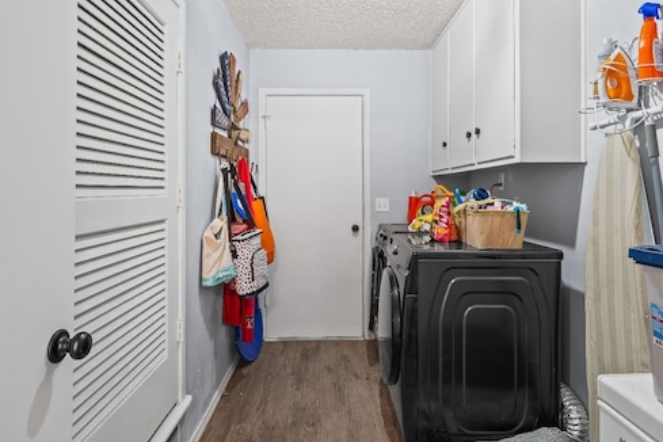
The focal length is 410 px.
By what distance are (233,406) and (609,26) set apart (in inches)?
102

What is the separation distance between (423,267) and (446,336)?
0.31m

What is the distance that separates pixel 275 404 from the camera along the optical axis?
237 centimetres

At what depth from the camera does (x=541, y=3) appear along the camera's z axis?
1.63 metres

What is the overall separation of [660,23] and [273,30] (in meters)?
2.32

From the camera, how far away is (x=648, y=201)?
1.33 meters

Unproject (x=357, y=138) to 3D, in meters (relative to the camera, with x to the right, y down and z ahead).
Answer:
(0.22, -0.68, 3.29)

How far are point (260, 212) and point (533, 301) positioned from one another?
1777 millimetres

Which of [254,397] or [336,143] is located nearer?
[254,397]

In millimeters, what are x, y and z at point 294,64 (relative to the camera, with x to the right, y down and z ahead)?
(-292, -1275, 3261)

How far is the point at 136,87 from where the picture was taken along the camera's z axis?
1382 millimetres

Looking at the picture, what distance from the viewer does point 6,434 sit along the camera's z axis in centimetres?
66

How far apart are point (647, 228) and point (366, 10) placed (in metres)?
2.01

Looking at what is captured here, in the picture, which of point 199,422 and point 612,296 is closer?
point 612,296

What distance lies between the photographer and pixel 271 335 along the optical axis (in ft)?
11.0

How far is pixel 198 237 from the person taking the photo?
6.73 ft

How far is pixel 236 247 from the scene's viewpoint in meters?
2.27

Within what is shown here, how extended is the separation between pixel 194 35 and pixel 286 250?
5.91ft

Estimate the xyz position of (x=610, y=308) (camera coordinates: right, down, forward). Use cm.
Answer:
(101, 31, 143)

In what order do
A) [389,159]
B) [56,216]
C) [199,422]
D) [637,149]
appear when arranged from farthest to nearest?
[389,159]
[199,422]
[637,149]
[56,216]

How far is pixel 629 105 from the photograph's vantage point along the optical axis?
4.35ft

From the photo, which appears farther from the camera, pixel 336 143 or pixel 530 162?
pixel 336 143

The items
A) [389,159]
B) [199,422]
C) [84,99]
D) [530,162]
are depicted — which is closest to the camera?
[84,99]
